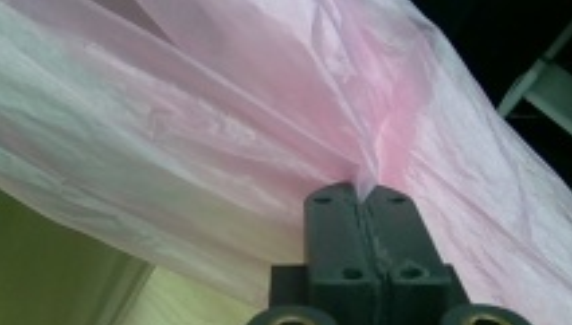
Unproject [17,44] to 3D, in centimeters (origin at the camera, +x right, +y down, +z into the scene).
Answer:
(-5.5, -2.4, 12.2)

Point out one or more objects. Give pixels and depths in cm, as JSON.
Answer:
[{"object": "bag", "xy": [143, 98], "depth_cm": 12.2}]

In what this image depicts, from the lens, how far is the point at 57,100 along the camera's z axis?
0.115 m

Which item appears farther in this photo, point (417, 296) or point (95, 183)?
point (95, 183)

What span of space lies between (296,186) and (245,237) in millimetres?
15

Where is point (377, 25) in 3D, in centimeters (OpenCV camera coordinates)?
(2.3, -3.4, 14.6)

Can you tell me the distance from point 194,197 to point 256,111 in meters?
0.022

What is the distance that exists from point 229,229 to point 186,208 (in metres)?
0.010

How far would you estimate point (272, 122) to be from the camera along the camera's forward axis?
0.125 m

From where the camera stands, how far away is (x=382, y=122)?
0.135 meters

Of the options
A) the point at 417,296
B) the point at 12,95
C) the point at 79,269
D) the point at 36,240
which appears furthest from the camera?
the point at 79,269

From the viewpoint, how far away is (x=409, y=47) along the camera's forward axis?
0.476 feet

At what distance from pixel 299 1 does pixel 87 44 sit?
0.048m

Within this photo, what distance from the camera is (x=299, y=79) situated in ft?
0.413

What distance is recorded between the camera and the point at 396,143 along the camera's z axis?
13.3 cm

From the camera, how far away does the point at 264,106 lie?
125 millimetres

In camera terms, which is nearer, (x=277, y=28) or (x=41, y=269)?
(x=277, y=28)

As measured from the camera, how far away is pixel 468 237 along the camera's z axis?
12.4 centimetres
